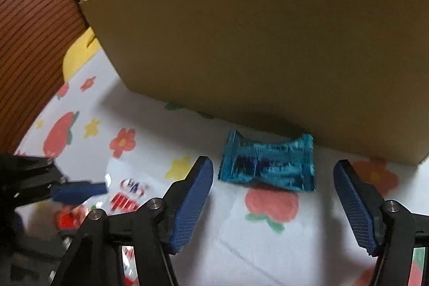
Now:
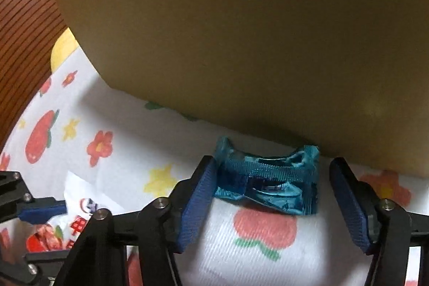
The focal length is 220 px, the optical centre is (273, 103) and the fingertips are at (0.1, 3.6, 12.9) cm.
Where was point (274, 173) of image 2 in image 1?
[278, 158]
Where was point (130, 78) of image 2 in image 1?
[154, 82]
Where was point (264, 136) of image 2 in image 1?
[268, 128]
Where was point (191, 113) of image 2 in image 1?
[206, 112]
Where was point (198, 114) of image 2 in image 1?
[212, 113]
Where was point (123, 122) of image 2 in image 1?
[145, 121]
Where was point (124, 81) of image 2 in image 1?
[145, 86]
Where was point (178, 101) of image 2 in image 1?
[194, 102]
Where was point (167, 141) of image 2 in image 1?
[185, 136]
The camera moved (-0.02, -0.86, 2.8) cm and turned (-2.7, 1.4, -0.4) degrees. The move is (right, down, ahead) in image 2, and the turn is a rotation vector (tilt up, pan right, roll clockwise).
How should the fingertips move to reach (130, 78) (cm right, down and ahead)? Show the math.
Match in image 1: (154, 82)
Lens distortion: too large to triangulate
Estimated depth ~ 14.5 cm
Right of the camera ~ -11.1 cm
Down from the camera ~ -1.9 cm
Offset = (right, down, depth) - fingertips = (-11.1, -1.9, 14.5) - (0.1, 3.6, 12.9) = (-11.2, -5.5, 1.6) cm
Between the fingers? no
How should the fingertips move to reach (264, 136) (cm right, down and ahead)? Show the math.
Match in image 1: (268, 128)
Lens distortion: too large to triangulate
Estimated depth ~ 13.5 cm
Right of the camera = (x - centre x) * depth / focal length = (264 - 273) * 13.5 / 220 = -0.6 cm
Down from the camera = (y - centre y) * depth / focal length = (136 - 103) * 13.5 / 220 = 2.0 cm
Offset = (right, down, depth) - fingertips = (-0.6, 2.0, 13.5) - (0.1, 3.6, 12.9) = (-0.7, -1.6, 0.6) cm
Between the fingers? maybe
